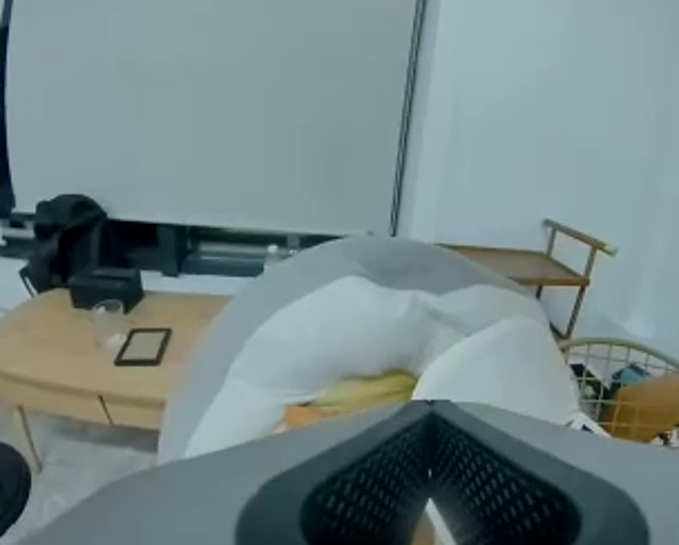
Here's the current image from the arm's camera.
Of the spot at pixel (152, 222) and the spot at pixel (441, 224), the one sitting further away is the spot at pixel (152, 222).
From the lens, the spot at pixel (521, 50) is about 34.3 inches away.
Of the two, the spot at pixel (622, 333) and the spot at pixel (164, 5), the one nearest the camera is the spot at pixel (164, 5).
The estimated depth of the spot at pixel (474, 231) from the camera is 44.4 inches.
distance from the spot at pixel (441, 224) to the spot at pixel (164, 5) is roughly 50.8 inches
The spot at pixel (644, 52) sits 31.8 inches from the camera.
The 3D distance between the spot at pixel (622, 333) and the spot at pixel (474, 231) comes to 40.4 inches.
